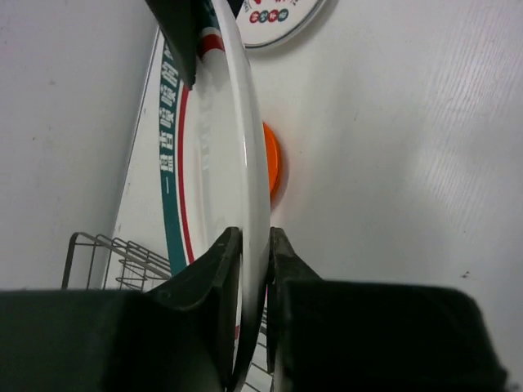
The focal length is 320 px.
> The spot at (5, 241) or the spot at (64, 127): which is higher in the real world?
the spot at (5, 241)
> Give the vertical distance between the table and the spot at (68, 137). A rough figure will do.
92mm
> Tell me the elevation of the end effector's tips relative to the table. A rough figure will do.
247mm
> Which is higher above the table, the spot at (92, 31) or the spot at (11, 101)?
the spot at (11, 101)
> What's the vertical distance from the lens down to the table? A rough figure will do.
370mm
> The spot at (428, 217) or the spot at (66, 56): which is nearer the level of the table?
the spot at (428, 217)
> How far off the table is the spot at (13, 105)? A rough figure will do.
178mm
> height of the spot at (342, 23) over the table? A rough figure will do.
0mm
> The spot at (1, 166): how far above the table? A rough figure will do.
179mm
